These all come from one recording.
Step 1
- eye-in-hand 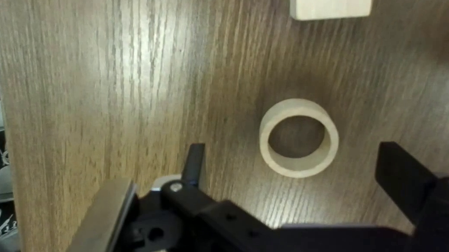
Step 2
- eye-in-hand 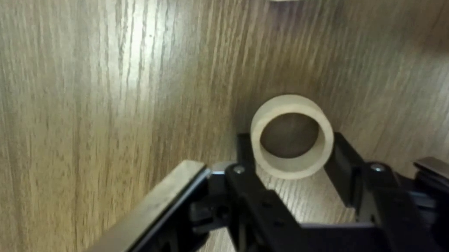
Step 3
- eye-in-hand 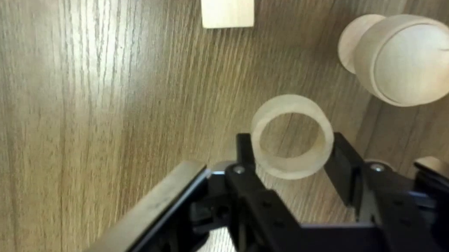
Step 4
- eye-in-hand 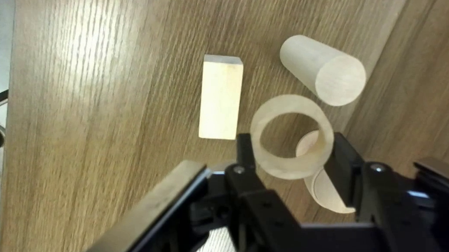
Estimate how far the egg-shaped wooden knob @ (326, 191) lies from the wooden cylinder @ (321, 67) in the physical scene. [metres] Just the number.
0.102
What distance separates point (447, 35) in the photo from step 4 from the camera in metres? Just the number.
0.259
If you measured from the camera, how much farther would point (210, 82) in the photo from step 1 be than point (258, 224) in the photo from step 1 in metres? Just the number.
0.084
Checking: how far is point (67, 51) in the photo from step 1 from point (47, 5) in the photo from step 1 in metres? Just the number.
0.024
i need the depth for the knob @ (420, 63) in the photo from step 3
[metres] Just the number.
0.142
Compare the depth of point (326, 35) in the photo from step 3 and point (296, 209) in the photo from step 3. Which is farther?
point (296, 209) in the photo from step 3
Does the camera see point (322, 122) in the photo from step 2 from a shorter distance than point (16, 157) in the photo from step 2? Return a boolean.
true
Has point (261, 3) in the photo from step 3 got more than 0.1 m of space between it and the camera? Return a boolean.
true
